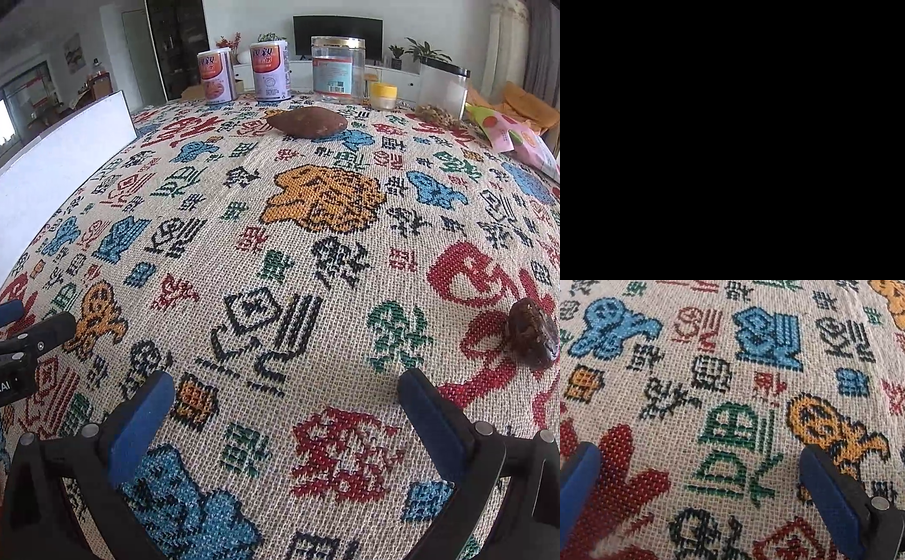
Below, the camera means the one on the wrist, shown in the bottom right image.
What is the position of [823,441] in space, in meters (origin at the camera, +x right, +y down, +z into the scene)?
(0.046, 0.012, 0.130)

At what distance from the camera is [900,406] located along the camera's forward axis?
0.479 ft

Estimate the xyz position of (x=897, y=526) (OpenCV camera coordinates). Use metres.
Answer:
(0.052, 0.035, 0.067)

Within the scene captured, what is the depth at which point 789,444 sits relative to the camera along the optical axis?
12.8 cm

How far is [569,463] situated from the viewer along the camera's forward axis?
0.09 m

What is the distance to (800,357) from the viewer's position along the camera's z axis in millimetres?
154

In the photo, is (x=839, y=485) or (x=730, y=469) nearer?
(x=839, y=485)

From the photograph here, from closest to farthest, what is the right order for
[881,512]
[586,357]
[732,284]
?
[881,512] → [586,357] → [732,284]

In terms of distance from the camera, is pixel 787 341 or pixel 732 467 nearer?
pixel 732 467

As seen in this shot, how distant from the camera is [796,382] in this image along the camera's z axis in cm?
14.5

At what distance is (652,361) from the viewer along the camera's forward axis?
142 millimetres

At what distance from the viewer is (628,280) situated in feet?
0.58

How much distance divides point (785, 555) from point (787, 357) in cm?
10.8

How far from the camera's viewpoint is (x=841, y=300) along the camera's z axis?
0.19 meters

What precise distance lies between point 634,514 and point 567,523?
3.2 cm

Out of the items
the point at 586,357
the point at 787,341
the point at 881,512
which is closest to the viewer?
the point at 881,512

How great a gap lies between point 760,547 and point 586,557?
7.4 cm

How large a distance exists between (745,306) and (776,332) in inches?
1.23

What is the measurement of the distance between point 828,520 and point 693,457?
65 millimetres

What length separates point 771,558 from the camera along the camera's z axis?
102 mm

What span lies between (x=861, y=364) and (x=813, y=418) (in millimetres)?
57

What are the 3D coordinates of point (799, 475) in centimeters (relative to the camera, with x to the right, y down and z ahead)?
(3.1, 2.7, 12.2)
